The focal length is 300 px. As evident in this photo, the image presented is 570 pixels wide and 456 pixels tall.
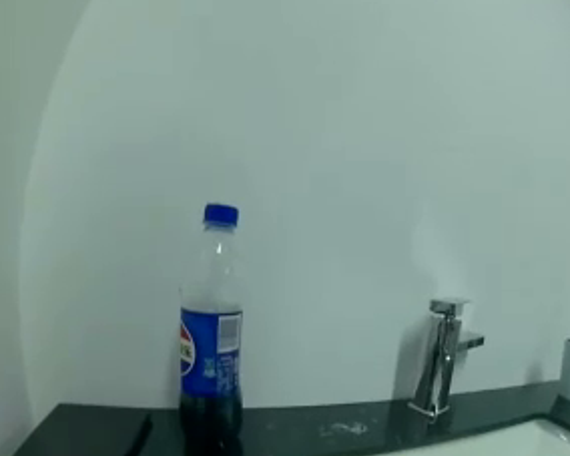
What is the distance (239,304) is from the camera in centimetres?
32.6

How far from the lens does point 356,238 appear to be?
43.4cm

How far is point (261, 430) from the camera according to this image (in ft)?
1.129

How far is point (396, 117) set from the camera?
0.458m

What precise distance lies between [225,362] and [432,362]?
0.318 m

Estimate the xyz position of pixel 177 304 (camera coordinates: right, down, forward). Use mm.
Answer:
(-137, 88, 391)

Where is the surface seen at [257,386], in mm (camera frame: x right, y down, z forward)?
(-49, 214, 399)

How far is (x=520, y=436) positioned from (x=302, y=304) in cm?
42.7

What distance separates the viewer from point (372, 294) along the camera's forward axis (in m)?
0.434

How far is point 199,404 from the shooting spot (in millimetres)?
296

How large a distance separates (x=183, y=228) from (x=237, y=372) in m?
0.184

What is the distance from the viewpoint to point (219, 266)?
0.319m

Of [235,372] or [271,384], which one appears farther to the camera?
[271,384]

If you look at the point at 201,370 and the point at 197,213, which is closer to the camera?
the point at 201,370

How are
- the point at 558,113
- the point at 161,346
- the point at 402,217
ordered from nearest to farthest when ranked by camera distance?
1. the point at 161,346
2. the point at 402,217
3. the point at 558,113

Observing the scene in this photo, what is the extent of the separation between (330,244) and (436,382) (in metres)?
0.280

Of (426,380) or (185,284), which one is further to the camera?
(426,380)

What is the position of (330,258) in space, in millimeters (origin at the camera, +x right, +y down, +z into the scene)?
(61, 40, 426)

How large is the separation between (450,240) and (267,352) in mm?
345

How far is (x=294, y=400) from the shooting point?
40.5 cm

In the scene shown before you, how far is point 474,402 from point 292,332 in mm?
369

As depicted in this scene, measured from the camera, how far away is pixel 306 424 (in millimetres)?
360

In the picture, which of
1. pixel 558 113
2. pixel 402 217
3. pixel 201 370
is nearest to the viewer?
pixel 201 370
